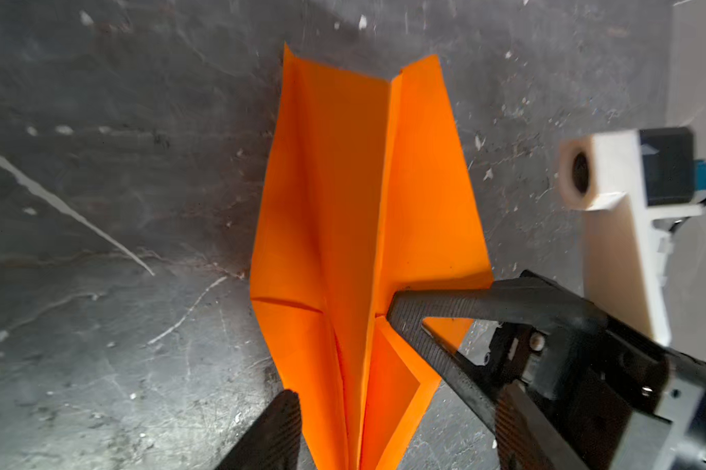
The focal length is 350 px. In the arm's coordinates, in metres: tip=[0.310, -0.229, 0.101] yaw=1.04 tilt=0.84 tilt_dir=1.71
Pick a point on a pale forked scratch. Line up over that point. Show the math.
Pale forked scratch: at (182, 319)
Going straight down, the gripper lands at: (292, 349)
Offset right in the picture ≈ -0.036 m
Offset up in the picture ≈ 0.015 m
Picture right, in the arm's axes = (cos(yaw), sin(yaw)) = (cos(1.04), sin(1.04)) = (0.506, 0.862)
Picture up, in the arm's axes = (-sin(yaw), cos(yaw)) = (-0.862, 0.506)
Move = offset right × picture right + offset up × picture up = -0.036 × (0.506, 0.862) + 0.015 × (-0.862, 0.506) = (-0.031, -0.023) m
New position = tip + move = (0.310, -0.229) + (-0.031, -0.023) = (0.279, -0.252) m
Distance to move = √((-0.031)² + (-0.023)²) = 0.039 m
Lined up before moving (within 0.02 m)? 0.039 ≥ 0.02, so no
